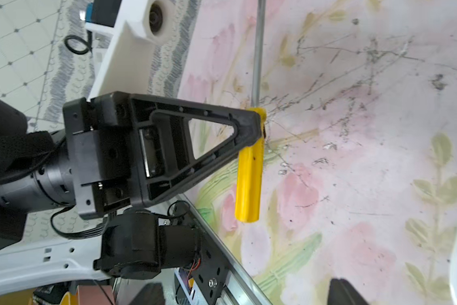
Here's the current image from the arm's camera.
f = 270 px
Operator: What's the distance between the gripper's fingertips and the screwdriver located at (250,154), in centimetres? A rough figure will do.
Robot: 9 centimetres
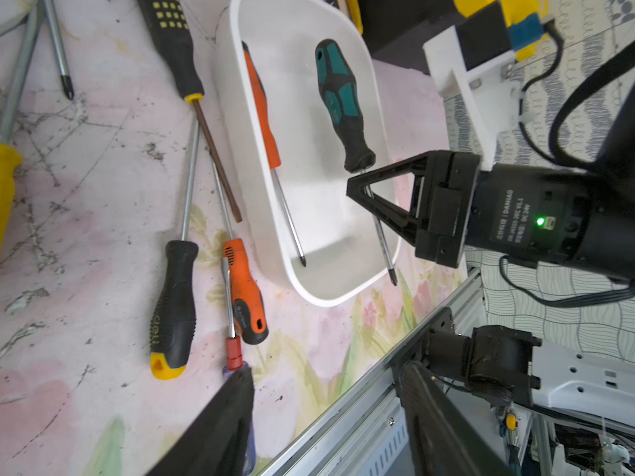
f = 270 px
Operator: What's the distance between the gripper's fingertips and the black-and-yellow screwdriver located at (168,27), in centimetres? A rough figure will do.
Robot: 24 centimetres
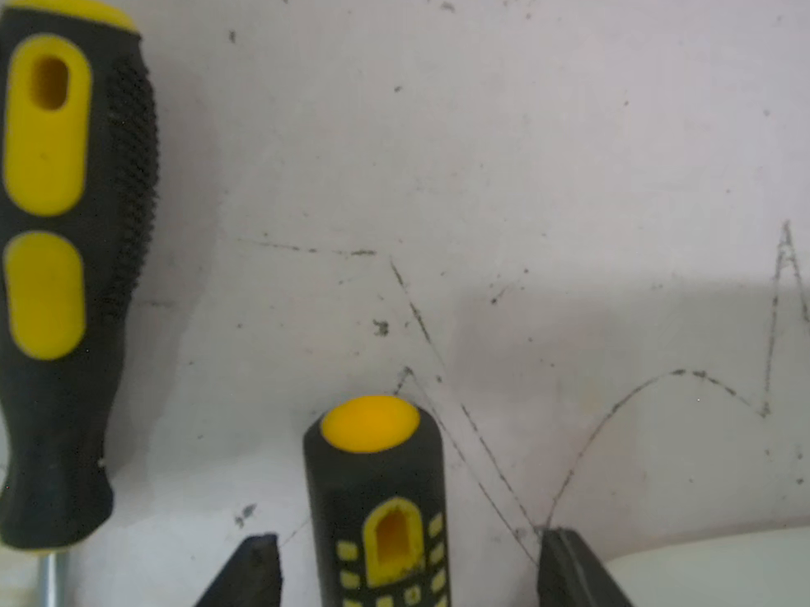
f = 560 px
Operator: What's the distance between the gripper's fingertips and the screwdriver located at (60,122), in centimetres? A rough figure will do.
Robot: 9 centimetres
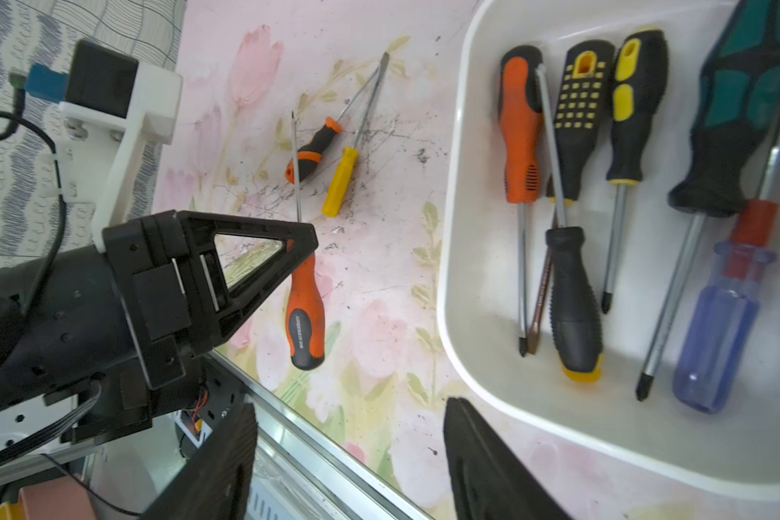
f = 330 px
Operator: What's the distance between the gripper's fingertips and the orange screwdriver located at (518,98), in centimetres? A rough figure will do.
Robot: 22 centimetres
